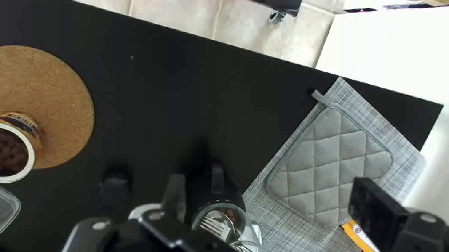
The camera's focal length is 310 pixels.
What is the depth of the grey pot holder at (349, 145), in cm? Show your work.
Actual span: about 24.1 cm
Edge pixels: (312, 220), (379, 113)
Span in pixels = sqrt((379 - 312)^2 + (220 - 113)^2) = 126 px
Distance from the camera = focal length * actual span / span in pixels = 310 * 24.1 / 126 = 59.3 cm
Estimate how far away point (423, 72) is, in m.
0.73
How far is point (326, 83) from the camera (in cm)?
53.2
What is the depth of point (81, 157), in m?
0.50
